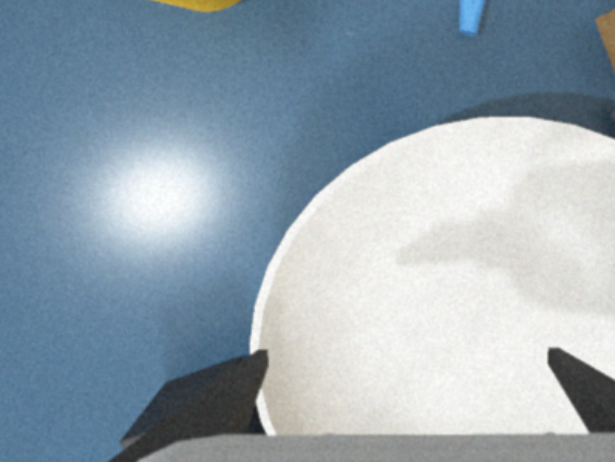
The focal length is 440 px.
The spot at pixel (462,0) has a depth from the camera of 0.158 m.
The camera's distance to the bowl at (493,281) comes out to 0.187 m.
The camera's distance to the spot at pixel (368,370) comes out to 0.205 m.
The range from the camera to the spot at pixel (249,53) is 0.182 m.
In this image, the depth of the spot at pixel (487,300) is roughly 0.190 m.
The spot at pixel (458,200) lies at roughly 0.176 m from the camera.
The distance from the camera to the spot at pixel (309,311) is 0.188 m.
